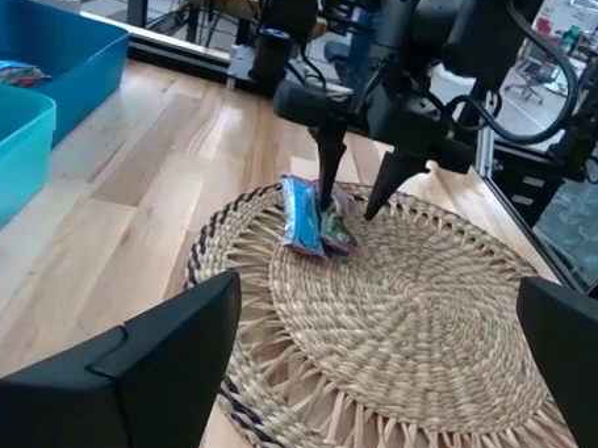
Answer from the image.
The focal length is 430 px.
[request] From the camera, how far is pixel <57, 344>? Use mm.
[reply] 254
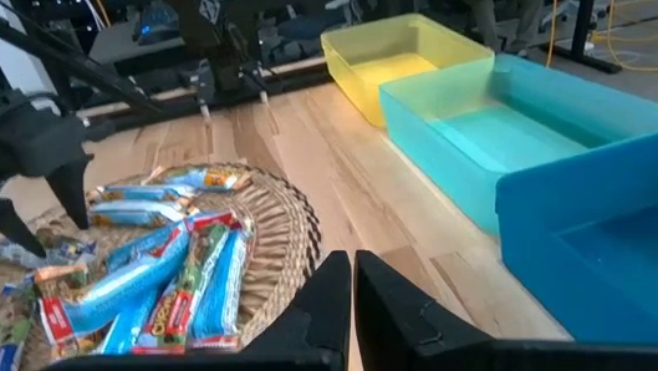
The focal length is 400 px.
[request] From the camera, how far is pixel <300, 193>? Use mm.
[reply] 441
